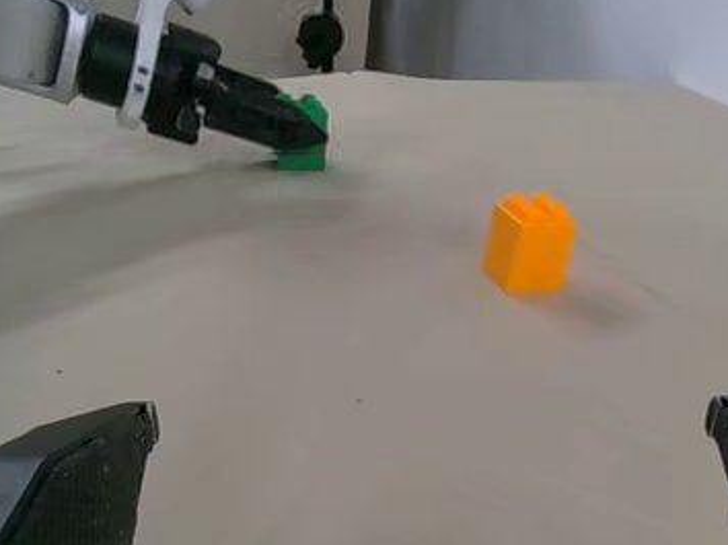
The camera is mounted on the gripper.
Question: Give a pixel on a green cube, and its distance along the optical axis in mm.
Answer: [303, 159], 522 millimeters

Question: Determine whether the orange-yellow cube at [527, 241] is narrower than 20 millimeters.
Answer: no

